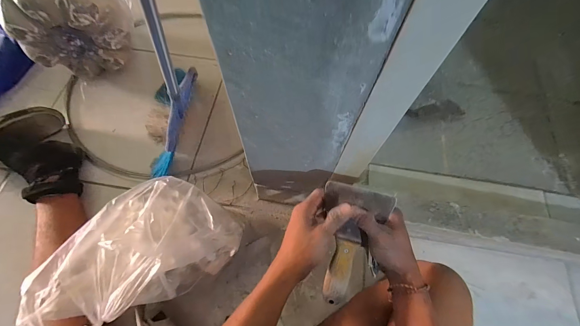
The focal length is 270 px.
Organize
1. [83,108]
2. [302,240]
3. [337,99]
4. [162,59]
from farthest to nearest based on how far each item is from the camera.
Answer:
1. [83,108]
2. [162,59]
3. [302,240]
4. [337,99]

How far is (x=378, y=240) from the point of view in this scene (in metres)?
0.346

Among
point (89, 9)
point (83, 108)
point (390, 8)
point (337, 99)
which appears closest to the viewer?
point (390, 8)

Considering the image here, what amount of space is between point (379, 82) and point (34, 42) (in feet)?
2.460

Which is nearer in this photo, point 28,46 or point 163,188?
point 163,188

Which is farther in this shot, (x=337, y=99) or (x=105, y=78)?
(x=105, y=78)

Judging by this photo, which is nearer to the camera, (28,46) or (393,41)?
(393,41)

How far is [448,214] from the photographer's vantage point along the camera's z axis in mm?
530

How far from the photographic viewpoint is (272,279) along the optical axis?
305 mm

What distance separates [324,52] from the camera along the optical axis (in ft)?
0.655

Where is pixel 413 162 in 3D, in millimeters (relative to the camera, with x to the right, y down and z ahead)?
(332, -1, 710)

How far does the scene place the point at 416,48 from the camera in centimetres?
18.0

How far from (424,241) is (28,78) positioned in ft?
3.544

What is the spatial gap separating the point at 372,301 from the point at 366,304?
11mm

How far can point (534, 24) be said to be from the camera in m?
0.799

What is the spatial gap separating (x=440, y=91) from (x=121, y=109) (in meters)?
0.789

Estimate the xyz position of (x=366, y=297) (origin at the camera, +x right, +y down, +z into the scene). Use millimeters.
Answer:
(123, 216, 427)

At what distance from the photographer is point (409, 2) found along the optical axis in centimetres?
15.6

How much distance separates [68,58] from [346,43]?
0.741 m

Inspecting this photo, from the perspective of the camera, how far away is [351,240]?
371 mm

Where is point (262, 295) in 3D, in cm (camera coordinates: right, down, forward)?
(-3.0, 14.8, 29.6)

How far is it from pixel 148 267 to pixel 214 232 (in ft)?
0.314

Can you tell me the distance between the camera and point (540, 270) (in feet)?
1.736
